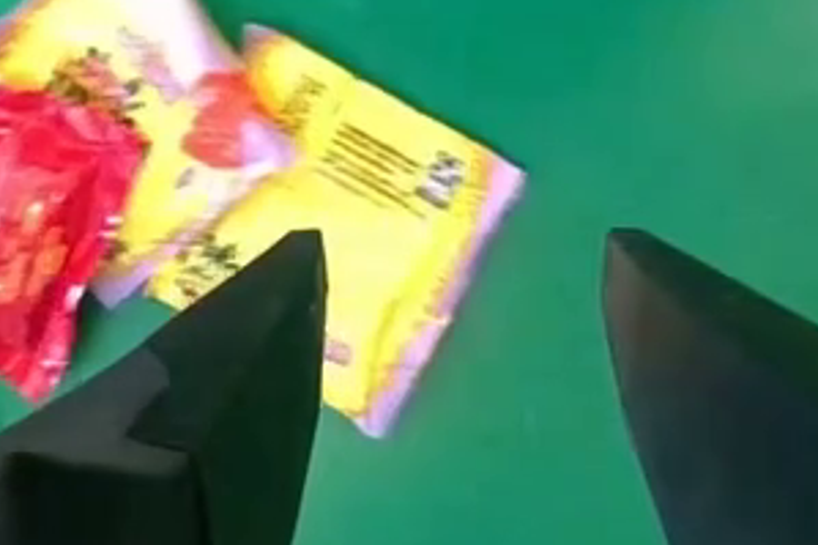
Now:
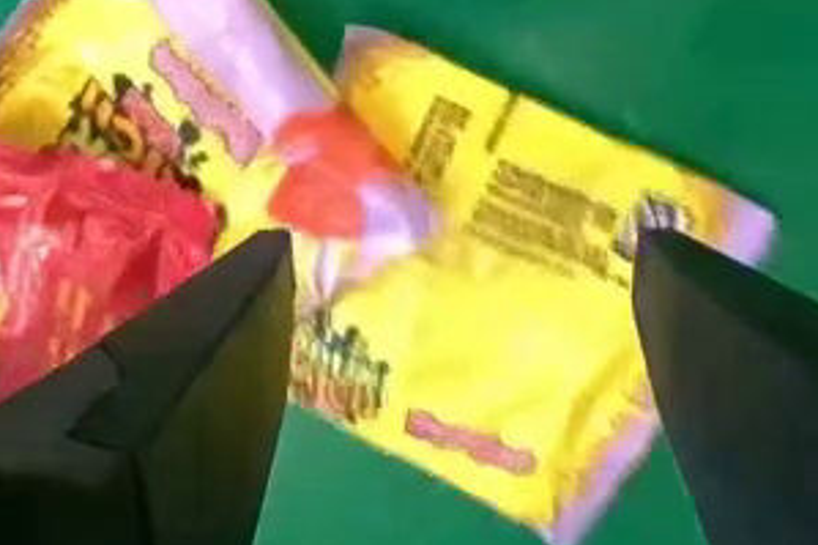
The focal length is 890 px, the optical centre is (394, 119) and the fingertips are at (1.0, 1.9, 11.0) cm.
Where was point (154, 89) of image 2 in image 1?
[113, 57]
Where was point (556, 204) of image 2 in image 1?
[379, 154]
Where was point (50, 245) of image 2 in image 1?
[21, 165]
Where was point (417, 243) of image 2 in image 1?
[279, 174]
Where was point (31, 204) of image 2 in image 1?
[12, 133]
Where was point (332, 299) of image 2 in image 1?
[217, 217]
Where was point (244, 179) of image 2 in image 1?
[167, 122]
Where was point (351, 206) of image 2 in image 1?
[238, 146]
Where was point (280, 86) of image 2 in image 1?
[200, 60]
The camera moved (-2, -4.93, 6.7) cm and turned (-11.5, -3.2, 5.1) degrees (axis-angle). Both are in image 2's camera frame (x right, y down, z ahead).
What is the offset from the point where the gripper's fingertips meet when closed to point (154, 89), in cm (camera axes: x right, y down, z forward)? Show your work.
Match in image 1: (113, 57)
Lens distortion: small
With the camera's turn undone = (113, 57) rotated by (11.5, 3.2, -5.1) degrees = (146, -101)
Shift in y = -101 − 89 = -190 px
Pixels from centre = -101 − 119 = -220 px
Depth = (focal length × move down − pixels from centre × move ahead) ÷ shift = (890 × (-4.93) − (-220) × 6.7) ÷ (-190) = (-4387.7 − (-1474)) ÷ (-190) = -2913.7 ÷ (-190) = 15.3 cm
Right of the camera = (x − centre x) × depth ÷ focal length = (154 − 394) × 15.3 ÷ 890 = -4.1 cm
Down from the camera = (y − centre y) × depth ÷ focal length = (89 − 119) × 15.3 ÷ 890 = -0.5 cm
From the fingertips = (right, down, depth) − fingertips = (-4.1, -0.5, 15.3) − (1.0, 1.9, 11.0) = (-5.1, -2.4, 4.3) cm
Is that point where the fingertips would close? no
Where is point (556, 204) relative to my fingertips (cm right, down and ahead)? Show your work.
Match in image 1: (379, 154)
Lens distortion: small
With the camera's turn undone = (379, 154) rotated by (11.5, 3.2, -5.1) degrees = (424, -27)
Shift in y = -27 − 204 = -231 px
Pixels from centre = -27 − 119 = -146 px
Depth = (focal length × move down − pixels from centre × move ahead) ÷ shift = (890 × (-4.93) − (-146) × 6.7) ÷ (-231) = (-4387.7 − (-978.2)) ÷ (-231) = -3409.5 ÷ (-231) = 14.8 cm
Right of the camera = (x − centre x) × depth ÷ focal length = (556 − 394) × 14.8 ÷ 890 = 2.7 cm
Down from the camera = (y − centre y) × depth ÷ focal length = (204 − 119) × 14.8 ÷ 890 = 1.4 cm
From the fingertips = (right, down, depth) − fingertips = (2.7, 1.4, 14.8) − (1.0, 1.9, 11.0) = (1.7, -0.5, 3.8) cm
Is that point where the fingertips would close? no
